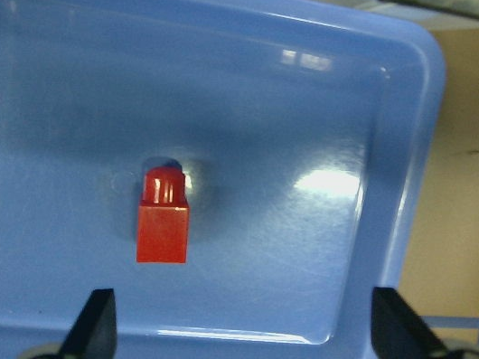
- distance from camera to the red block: 25.3 centimeters
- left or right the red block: left
